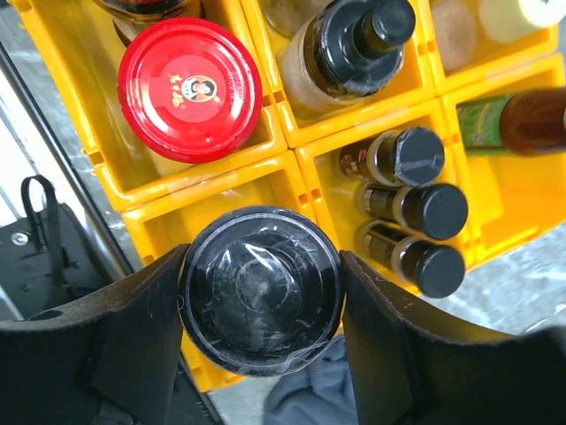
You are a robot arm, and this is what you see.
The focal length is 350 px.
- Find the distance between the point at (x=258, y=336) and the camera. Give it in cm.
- Maybe 12.5 centimeters.
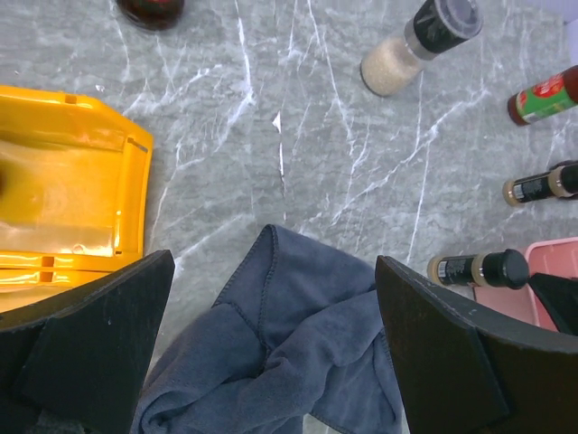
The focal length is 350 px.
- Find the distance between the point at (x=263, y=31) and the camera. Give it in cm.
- Maybe 40.3 centimeters.
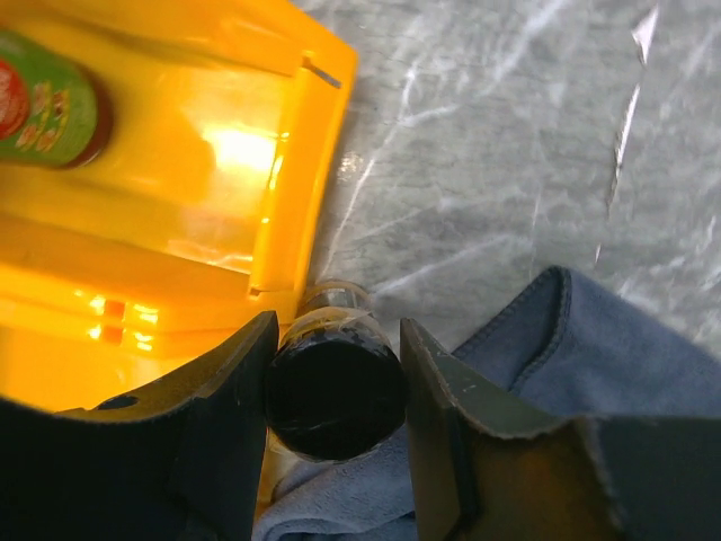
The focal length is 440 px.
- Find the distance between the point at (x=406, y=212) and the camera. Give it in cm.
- Maybe 22.0 centimeters.
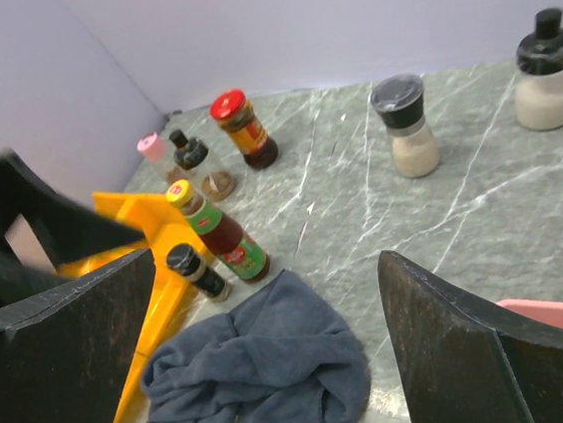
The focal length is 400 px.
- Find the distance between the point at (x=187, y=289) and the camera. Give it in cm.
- Maybe 62.1 centimeters.
